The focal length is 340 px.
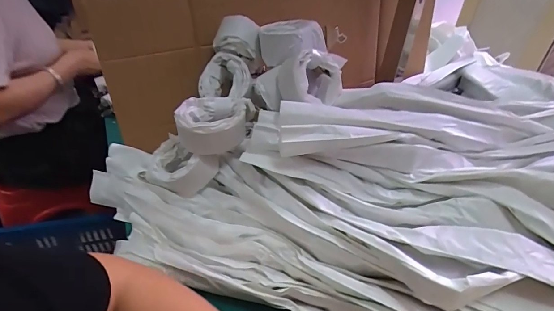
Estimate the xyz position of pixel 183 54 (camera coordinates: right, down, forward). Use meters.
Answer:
(-0.170, -0.184, 0.613)

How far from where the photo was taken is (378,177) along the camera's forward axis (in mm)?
477

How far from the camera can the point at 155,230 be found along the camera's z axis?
1.567 ft

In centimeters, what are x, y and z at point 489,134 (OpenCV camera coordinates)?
(31.2, -3.1, 49.7)

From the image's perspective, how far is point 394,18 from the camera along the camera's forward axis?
692 mm

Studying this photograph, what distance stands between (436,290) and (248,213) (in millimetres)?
256

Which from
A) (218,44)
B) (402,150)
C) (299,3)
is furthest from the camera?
(299,3)

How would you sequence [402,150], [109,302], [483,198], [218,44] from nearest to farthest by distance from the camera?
1. [109,302]
2. [483,198]
3. [402,150]
4. [218,44]

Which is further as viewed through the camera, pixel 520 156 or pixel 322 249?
pixel 520 156

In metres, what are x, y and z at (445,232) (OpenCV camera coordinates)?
(0.193, 0.088, 0.385)

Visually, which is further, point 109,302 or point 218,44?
point 218,44

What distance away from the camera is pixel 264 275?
43.5 cm

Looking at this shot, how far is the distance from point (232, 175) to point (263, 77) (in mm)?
172

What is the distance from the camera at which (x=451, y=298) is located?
0.33 m

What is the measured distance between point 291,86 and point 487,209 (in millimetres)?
293

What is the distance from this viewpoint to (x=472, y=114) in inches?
20.01

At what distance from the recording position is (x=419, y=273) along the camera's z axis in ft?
1.11

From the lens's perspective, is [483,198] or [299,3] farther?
[299,3]

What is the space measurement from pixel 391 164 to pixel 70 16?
197.8cm

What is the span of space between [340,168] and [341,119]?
7.0 centimetres

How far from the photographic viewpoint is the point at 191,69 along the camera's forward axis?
25.79 inches

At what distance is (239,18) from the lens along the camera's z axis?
0.55m

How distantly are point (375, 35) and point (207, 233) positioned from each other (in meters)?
0.56
